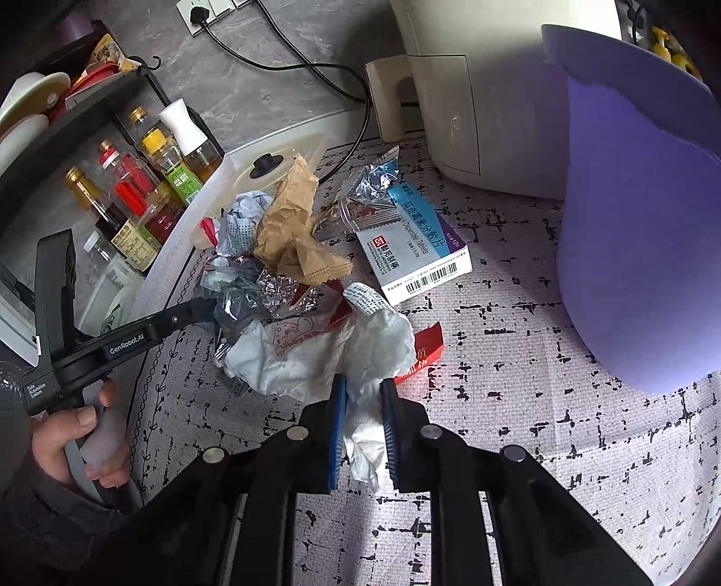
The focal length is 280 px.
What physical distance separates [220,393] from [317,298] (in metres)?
0.115

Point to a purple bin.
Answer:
(639, 211)

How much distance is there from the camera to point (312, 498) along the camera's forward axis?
138 mm

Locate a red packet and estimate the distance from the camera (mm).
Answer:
(423, 352), 146 mm

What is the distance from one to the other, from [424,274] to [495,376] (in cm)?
7.8

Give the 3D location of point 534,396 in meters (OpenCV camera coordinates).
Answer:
(0.101, 0.050, 0.132)

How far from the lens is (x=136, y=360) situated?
26.2cm

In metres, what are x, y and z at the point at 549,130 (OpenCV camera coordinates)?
(0.142, -0.134, 0.139)

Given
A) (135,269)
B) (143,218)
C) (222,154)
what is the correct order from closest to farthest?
(143,218) < (135,269) < (222,154)

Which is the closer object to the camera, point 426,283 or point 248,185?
point 426,283

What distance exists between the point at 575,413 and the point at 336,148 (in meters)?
0.436

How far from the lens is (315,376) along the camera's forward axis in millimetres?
177

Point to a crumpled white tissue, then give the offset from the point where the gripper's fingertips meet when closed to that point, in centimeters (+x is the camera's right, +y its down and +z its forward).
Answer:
[367, 446], offset (0.3, 3.1, -0.5)

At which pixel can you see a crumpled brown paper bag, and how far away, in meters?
[293, 225], 0.191 meters

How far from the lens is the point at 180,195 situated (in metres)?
0.364

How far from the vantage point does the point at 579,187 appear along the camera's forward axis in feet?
0.304

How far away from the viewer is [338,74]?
0.972ft

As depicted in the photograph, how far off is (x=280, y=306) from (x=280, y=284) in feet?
0.054

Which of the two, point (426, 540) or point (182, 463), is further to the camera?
point (182, 463)

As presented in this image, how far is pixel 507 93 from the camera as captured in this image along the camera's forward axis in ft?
0.428

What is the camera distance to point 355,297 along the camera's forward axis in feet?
0.475
